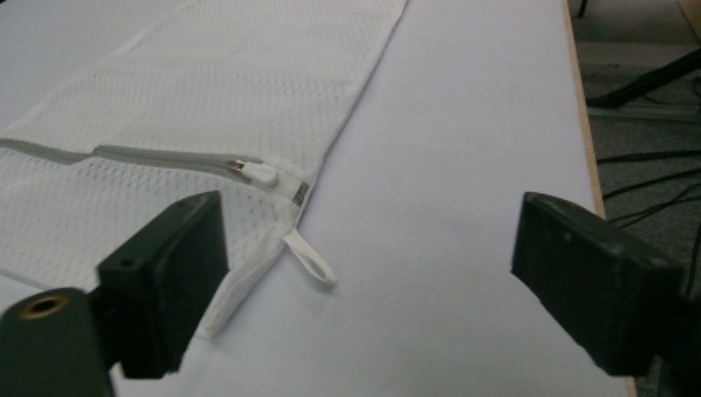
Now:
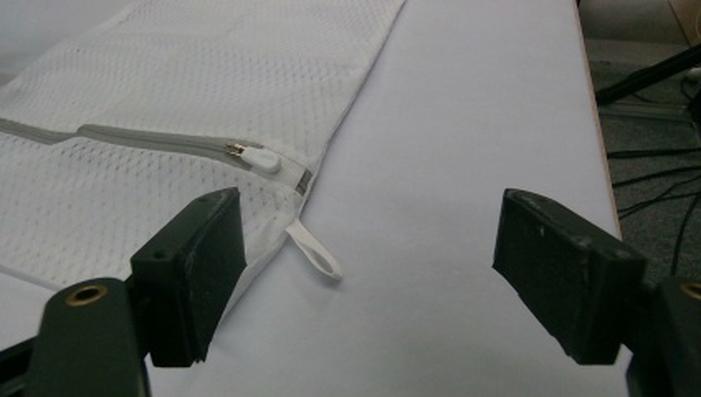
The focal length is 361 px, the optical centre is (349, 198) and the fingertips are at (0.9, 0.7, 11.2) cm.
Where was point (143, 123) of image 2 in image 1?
[152, 142]
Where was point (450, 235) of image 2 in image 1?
[438, 241]
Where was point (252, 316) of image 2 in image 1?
[251, 320]
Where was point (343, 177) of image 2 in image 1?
[339, 188]
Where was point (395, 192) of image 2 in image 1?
[388, 201]
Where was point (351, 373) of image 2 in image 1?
[343, 373]
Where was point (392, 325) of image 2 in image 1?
[383, 327]
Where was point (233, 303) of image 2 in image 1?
[234, 308]
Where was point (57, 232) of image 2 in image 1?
[74, 245]
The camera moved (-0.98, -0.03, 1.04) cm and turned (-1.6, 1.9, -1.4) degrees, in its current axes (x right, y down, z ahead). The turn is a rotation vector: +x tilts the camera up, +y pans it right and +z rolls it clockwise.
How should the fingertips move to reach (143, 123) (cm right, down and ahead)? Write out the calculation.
In image 1: (152, 142)
Lens distortion: small
With the camera's turn undone = (152, 142) rotated by (1.6, -1.9, 1.4) degrees = (137, 125)
Parallax in x = 137 − 143 = -6 px, too small to triangulate
Depth ≈ 24.4 cm
Right of the camera ≈ -14.1 cm
Down from the camera ≈ -5.1 cm
Offset = (right, down, depth) − fingertips = (-14.1, -5.1, 24.4) − (0.9, 0.7, 11.2) = (-15.0, -5.8, 13.2) cm
Between the fingers? no
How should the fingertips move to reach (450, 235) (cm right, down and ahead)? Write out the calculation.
In image 1: (438, 241)
Lens distortion: small
With the camera's turn undone = (438, 241) rotated by (1.6, -1.9, 1.4) degrees = (424, 233)
Parallax in x = 424 − 450 = -26 px
Pixels from centre = 424 − 349 = 75 px
Depth = (focal length × move right − pixels from centre × move ahead) ÷ parallax = (361 × (-0.98) − 75 × 1.04) ÷ (-26) = (-353.78 − 78) ÷ (-26) = -431.78 ÷ (-26) = 16.6 cm
Right of the camera = (x − centre x) × depth ÷ focal length = (450 − 349) × 16.6 ÷ 361 = 4.6 cm
Down from the camera = (y − centre y) × depth ÷ focal length = (235 − 198) × 16.6 ÷ 361 = 1.7 cm
Offset = (right, down, depth) − fingertips = (4.6, 1.7, 16.6) − (0.9, 0.7, 11.2) = (3.7, 1.0, 5.4) cm
Between the fingers? no
